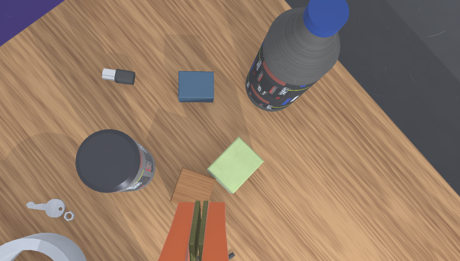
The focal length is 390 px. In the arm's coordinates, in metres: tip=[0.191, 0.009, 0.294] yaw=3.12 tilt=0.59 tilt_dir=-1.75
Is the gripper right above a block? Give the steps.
Block: at (192, 187)
Going straight down, the gripper lands at: (197, 194)
Gap right in the image ≈ -0.005 m
Gap up in the image ≈ 0.008 m
Image right, in the arm's axes = (cos(yaw), sin(yaw)) = (cos(3.12), sin(3.12)) = (-1.000, 0.022)
Image up, in the arm's axes = (-sin(yaw), cos(yaw)) = (-0.022, -1.000)
Move = gap right · image right + gap up · image up = -0.005 · (-1.000, 0.022) + 0.008 · (-0.022, -1.000) = (0.005, -0.008) m
Goal = tip + move = (0.191, 0.009) + (0.005, -0.008) = (0.196, 0.001) m
Length of the move = √(0.005² + (-0.008)²) = 0.009 m
Lined up (within 0.02 m)? 0.009 < 0.02, so yes
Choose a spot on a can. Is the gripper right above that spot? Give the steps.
Can: at (114, 162)
Going straight down, the gripper lands at: (197, 194)
Gap right in the image ≈ -0.069 m
Gap up in the image ≈ 0.029 m
Image right, in the arm's axes = (cos(yaw), sin(yaw)) = (cos(3.12), sin(3.12)) = (-1.000, 0.022)
Image up, in the arm's axes = (-sin(yaw), cos(yaw)) = (-0.022, -1.000)
Move = gap right · image right + gap up · image up = -0.069 · (-1.000, 0.022) + 0.029 · (-0.022, -1.000) = (0.068, -0.031) m
Goal = tip + move = (0.191, 0.009) + (0.068, -0.031) = (0.259, -0.022) m
Length of the move = √(0.068² + (-0.031)²) = 0.075 m
Lined up (within 0.02 m)? 0.075 ≥ 0.02, so no
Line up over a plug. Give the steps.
Plug: at (119, 76)
Going straight down, the gripper lands at: (197, 194)
Gap right in the image ≈ -0.091 m
Gap up in the image ≈ 0.136 m
Image right, in the arm's axes = (cos(yaw), sin(yaw)) = (cos(3.12), sin(3.12)) = (-1.000, 0.022)
Image up, in the arm's axes = (-sin(yaw), cos(yaw)) = (-0.022, -1.000)
Move = gap right · image right + gap up · image up = -0.091 · (-1.000, 0.022) + 0.136 · (-0.022, -1.000) = (0.088, -0.138) m
Goal = tip + move = (0.191, 0.009) + (0.088, -0.138) = (0.279, -0.129) m
Length of the move = √(0.088² + (-0.138)²) = 0.164 m
Already lined up (within 0.02 m)? 0.164 ≥ 0.02, so no
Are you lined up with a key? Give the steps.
Key: at (50, 207)
Going straight down, the gripper lands at: (197, 194)
Gap right in the image ≈ -0.164 m
Gap up in the image ≈ -0.014 m
Image right, in the arm's axes = (cos(yaw), sin(yaw)) = (cos(3.12), sin(3.12)) = (-1.000, 0.022)
Image up, in the arm's axes = (-sin(yaw), cos(yaw)) = (-0.022, -1.000)
Move = gap right · image right + gap up · image up = -0.164 · (-1.000, 0.022) + (-0.014) · (-0.022, -1.000) = (0.164, 0.010) m
Goal = tip + move = (0.191, 0.009) + (0.164, 0.010) = (0.355, 0.019) m
Length of the move = √(0.164² + 0.010²) = 0.164 m
Lined up (within 0.02 m)? 0.164 ≥ 0.02, so no
